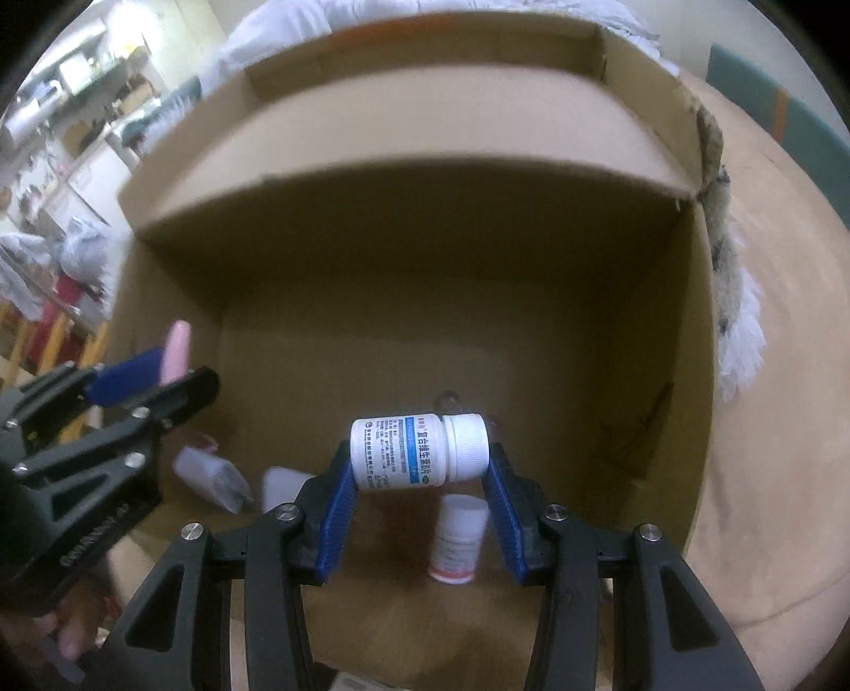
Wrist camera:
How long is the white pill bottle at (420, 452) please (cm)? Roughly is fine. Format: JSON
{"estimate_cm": 5}

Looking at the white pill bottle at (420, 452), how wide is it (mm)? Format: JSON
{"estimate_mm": 25}

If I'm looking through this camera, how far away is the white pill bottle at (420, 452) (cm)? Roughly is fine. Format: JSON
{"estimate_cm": 10}

